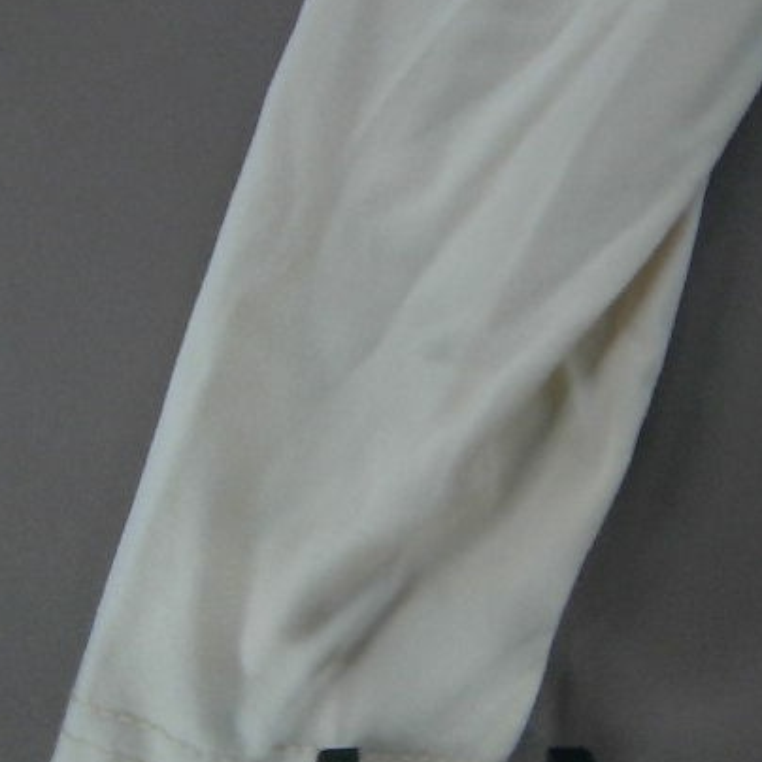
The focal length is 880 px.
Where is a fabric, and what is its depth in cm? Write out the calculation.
Pixel: (529, 57)
Edge pixels: (223, 227), (648, 399)
Span in the image = √((648 - 223)² + (399 - 227)²) = 458 px
Actual span ≈ 8.5 cm
Distance from the camera = focal length × actual span / span in the image = 880 × 8.5 / 458 = 16.3 cm
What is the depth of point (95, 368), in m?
0.174
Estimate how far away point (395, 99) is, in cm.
16.9
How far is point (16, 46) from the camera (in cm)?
18.2
